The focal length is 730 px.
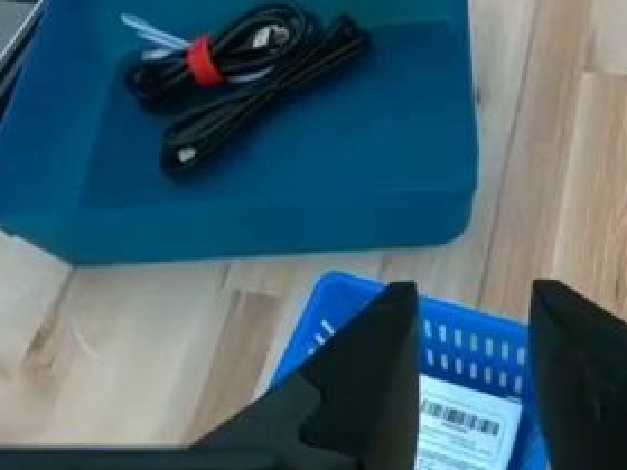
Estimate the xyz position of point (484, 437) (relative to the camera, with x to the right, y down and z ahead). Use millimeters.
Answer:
(70, 82, 293)

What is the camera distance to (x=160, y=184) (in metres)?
0.450

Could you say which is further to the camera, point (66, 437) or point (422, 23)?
point (422, 23)

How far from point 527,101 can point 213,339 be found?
22.4 centimetres

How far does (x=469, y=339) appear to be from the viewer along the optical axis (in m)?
0.308

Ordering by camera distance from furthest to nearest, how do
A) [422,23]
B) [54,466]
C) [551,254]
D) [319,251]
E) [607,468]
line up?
[422,23] > [319,251] > [551,254] > [607,468] > [54,466]

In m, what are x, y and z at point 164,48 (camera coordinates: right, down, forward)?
(-0.099, -0.126, 0.499)

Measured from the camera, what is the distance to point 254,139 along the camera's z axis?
0.452 m

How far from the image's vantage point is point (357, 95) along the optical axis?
45.1cm

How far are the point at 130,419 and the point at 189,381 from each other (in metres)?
0.033

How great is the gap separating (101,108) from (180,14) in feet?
0.261

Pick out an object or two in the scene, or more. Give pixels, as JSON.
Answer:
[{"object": "red tie", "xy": [204, 61]}]

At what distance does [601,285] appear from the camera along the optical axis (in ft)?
1.157

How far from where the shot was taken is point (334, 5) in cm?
46.5

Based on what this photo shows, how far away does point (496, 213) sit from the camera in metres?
0.387

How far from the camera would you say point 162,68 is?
463 millimetres

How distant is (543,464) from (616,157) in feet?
0.624

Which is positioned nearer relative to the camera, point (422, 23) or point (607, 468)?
point (607, 468)
